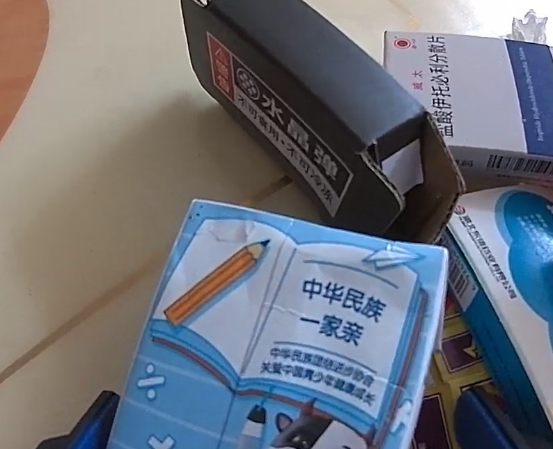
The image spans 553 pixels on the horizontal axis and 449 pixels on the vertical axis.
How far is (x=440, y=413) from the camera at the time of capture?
0.353 ft

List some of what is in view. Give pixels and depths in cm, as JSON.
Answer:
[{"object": "milk carton", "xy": [281, 388], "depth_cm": 7.9}]

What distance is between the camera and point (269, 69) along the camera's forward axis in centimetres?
11.3

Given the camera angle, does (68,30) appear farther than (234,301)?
Yes

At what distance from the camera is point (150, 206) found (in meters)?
0.147

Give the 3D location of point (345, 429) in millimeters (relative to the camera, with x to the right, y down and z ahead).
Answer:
(13, 39, 74)

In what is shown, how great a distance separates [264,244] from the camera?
9.5cm

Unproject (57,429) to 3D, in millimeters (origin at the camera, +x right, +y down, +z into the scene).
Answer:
(-74, 65, 116)

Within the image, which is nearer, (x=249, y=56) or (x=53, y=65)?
(x=249, y=56)

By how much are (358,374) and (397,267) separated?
0.078ft

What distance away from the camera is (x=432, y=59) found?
149mm

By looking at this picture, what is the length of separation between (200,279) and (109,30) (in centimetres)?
15.0

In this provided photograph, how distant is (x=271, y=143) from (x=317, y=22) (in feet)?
0.146

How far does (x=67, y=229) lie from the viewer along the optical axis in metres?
0.142

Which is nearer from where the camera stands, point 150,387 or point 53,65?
point 150,387

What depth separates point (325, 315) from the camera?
0.085 m

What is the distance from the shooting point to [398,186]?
0.109 metres

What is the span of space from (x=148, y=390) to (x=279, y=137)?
85 mm
